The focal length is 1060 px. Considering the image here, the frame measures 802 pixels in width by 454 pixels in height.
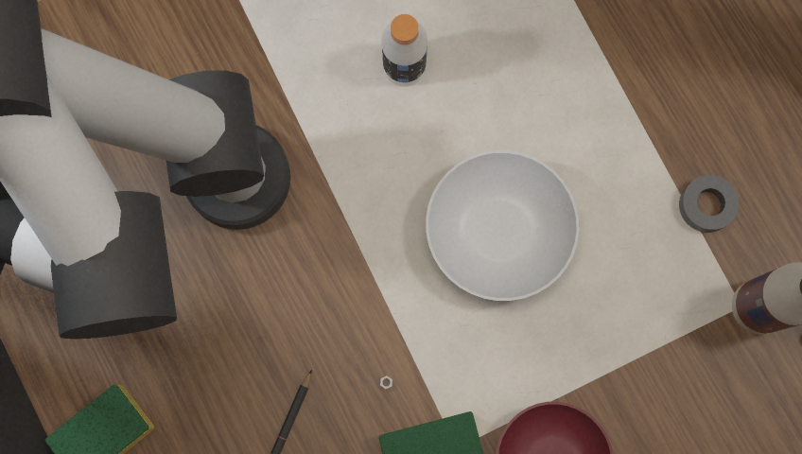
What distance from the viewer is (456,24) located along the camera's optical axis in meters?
1.262

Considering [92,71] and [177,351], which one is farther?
[177,351]

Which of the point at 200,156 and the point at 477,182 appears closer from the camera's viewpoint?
the point at 200,156

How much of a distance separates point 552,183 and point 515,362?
0.672 ft

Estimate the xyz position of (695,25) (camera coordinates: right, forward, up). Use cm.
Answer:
(34.9, 126.1, 23.9)

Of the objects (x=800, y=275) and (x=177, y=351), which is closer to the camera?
(x=800, y=275)

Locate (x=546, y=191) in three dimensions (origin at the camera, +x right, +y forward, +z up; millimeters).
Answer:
(164, 1202, 40)

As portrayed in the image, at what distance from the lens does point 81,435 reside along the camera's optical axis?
3.747 feet

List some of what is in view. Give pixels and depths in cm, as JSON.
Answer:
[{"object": "sponge", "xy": [103, 426], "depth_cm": 114.4}]

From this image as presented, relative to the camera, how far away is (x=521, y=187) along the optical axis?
3.982 feet

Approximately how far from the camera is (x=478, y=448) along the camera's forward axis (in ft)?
3.744

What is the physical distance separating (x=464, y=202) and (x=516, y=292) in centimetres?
12.2

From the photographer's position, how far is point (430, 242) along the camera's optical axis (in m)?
1.169

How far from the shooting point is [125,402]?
1149mm

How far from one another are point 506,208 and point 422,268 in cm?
11.8

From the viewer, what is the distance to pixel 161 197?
122.4 centimetres

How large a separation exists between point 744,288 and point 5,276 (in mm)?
827

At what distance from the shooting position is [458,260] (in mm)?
1195
